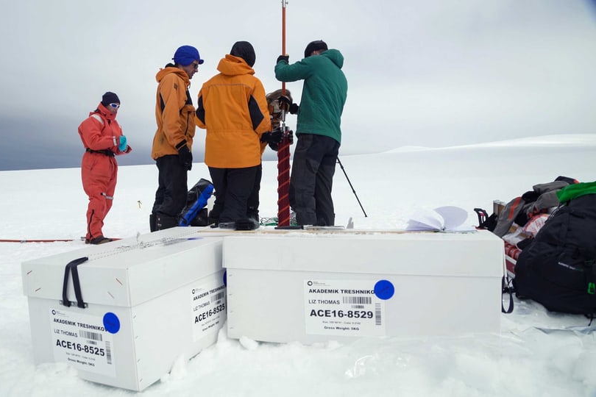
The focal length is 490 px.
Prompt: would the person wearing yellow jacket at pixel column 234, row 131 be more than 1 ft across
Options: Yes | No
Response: Yes

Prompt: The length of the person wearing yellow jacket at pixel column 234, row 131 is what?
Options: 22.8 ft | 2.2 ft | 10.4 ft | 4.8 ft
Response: 4.8 ft

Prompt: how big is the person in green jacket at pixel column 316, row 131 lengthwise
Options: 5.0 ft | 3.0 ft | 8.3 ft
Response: 5.0 ft

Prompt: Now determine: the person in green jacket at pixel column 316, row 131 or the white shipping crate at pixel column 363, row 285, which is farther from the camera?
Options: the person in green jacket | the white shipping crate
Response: the person in green jacket

